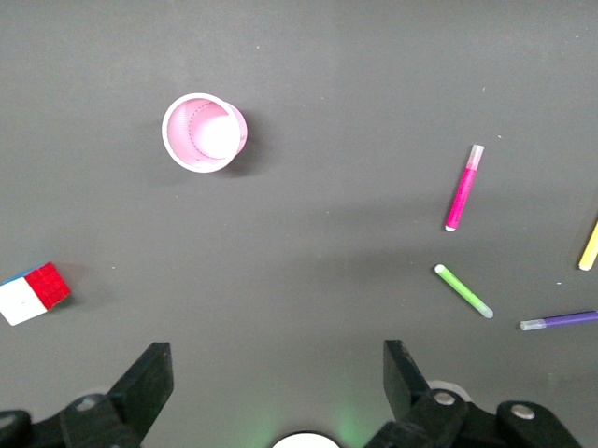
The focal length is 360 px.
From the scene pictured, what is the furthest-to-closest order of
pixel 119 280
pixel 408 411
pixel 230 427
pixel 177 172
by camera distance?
pixel 230 427
pixel 119 280
pixel 177 172
pixel 408 411

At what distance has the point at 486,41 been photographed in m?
0.488

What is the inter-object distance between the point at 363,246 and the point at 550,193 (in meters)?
0.299

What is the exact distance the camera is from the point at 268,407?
0.651 metres

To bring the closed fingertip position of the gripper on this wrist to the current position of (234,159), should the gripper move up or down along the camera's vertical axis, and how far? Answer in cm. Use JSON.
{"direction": "up", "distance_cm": 16.2}

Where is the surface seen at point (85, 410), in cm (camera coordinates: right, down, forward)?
(-6.1, 5.2, 10.2)

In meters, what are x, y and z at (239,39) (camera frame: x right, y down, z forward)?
(-0.083, -0.252, 0.480)

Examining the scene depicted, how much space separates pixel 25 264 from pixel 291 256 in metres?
0.416

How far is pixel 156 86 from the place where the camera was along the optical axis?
1.619 feet

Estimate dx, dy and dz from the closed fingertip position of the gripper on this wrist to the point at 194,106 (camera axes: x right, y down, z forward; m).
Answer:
(-0.123, -0.214, 0.286)

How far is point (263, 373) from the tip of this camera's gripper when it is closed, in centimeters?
50.7

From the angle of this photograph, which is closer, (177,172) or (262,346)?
(177,172)

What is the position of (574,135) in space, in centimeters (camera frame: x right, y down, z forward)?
(40.0, -13.6, 52.7)

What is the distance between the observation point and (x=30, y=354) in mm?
606

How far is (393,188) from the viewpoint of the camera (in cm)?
54.2

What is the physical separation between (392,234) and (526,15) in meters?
0.345

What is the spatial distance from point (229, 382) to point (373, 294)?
11.65 inches

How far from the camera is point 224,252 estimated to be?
22.22 inches

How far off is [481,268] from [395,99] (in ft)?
0.994

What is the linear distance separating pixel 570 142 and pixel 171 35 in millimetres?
586

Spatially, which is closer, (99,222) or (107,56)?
(107,56)

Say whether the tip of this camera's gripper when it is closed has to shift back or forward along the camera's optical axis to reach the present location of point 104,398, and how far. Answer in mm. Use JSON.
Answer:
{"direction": "back", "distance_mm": 57}

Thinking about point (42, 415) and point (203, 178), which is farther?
point (42, 415)

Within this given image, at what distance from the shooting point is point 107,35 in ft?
1.557

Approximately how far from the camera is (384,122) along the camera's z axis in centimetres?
51.5

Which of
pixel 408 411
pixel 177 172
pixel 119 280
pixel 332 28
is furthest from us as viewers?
pixel 119 280

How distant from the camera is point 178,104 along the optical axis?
1.346 feet
